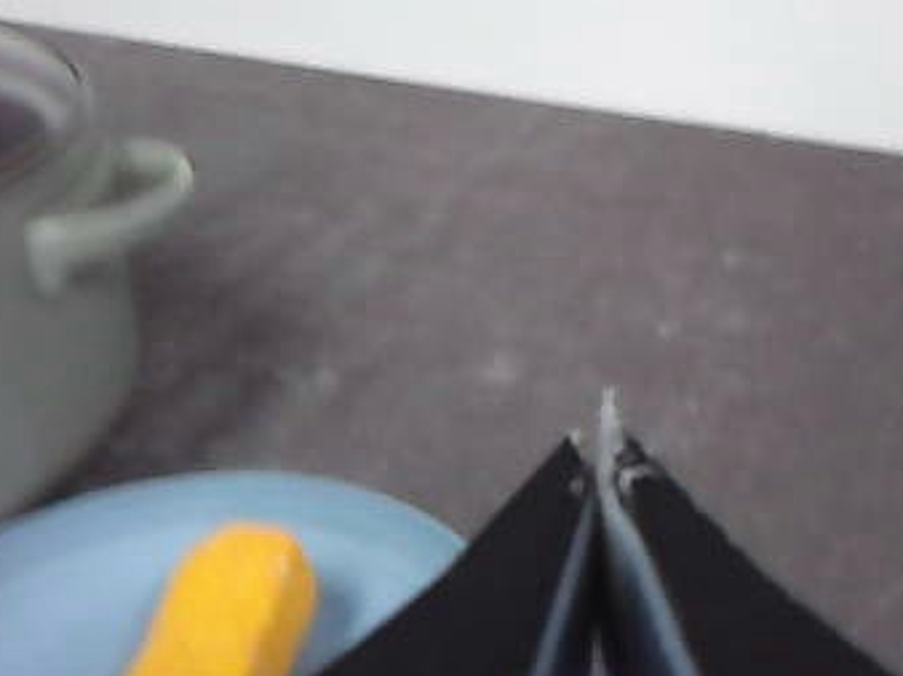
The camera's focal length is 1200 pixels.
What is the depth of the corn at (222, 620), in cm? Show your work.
True size ≈ 4.2 cm
Edge pixels: (164, 591), (295, 657)
Apparent size = sqrt((295 - 164)^2 + (657 - 591)^2) = 147 px
Distance = focal length * true size / apparent size = 1200 * 4.2 / 147 = 34.3 cm
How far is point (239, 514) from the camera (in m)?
0.413
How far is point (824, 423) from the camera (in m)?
0.512
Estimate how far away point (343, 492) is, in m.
0.415
